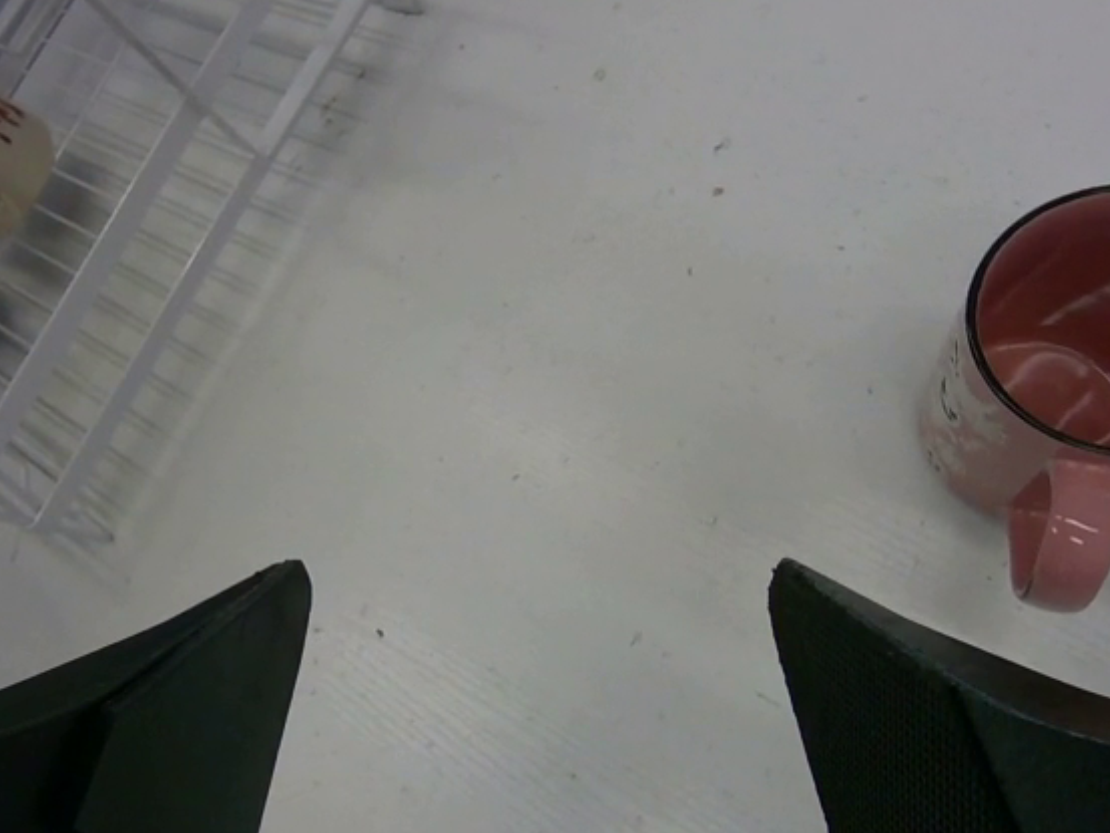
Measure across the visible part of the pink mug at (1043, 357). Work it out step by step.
Actual size ≈ 12.5 cm
Edge pixels: (1043, 205), (1043, 607)
Size in pixels = 607 − 205 = 402 px
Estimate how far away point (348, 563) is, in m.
0.42
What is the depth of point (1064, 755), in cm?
6.5
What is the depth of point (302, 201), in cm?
49.5
